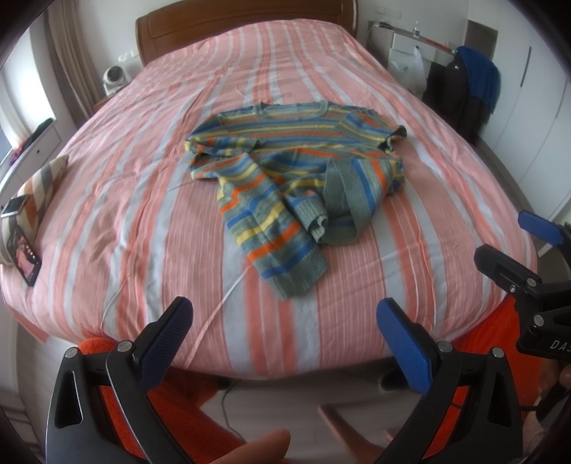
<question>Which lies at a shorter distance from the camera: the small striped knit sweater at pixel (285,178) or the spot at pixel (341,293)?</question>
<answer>The spot at pixel (341,293).</answer>
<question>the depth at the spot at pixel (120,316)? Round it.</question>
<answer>About 22 cm.</answer>
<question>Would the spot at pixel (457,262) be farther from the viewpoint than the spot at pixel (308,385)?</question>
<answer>No.</answer>
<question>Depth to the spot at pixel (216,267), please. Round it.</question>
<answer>About 25 cm.</answer>
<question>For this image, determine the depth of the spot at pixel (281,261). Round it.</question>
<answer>About 23 cm.</answer>
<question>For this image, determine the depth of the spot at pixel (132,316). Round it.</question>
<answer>About 23 cm.</answer>
